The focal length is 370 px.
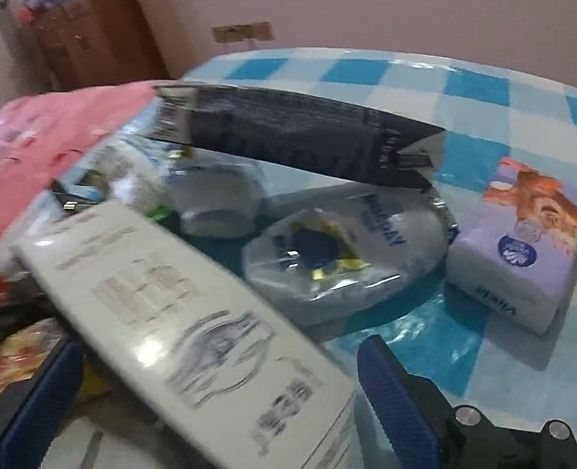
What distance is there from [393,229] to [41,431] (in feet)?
0.469

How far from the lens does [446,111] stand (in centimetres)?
24.2

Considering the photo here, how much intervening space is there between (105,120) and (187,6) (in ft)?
4.150

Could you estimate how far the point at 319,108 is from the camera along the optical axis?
142mm

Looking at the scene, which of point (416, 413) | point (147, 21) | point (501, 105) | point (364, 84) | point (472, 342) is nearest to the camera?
point (416, 413)

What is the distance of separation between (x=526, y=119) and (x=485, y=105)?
3.5cm

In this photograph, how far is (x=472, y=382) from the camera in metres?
0.119

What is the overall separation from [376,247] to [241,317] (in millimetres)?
66

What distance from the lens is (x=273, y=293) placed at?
0.146m

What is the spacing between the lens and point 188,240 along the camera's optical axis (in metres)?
0.193

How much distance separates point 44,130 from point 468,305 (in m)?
0.935

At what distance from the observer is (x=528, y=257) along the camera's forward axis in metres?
0.120

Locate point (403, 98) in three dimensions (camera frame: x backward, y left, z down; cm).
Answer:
(-26.4, -9.3, -10.5)

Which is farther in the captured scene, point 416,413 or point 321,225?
point 321,225

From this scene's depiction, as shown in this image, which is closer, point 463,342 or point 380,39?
point 463,342

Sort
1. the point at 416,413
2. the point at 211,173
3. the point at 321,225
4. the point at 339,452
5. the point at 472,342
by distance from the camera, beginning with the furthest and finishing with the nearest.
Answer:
the point at 211,173 > the point at 321,225 > the point at 472,342 > the point at 339,452 > the point at 416,413

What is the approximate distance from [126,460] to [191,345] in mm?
49

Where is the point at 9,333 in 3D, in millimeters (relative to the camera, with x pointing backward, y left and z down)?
(-132, 131, 48)

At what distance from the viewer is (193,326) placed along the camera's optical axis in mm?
107

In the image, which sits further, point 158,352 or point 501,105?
point 501,105

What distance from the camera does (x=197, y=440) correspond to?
0.275ft

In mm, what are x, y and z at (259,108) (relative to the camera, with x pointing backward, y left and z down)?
(-140, 11, -50)

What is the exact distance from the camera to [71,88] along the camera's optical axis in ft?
6.808
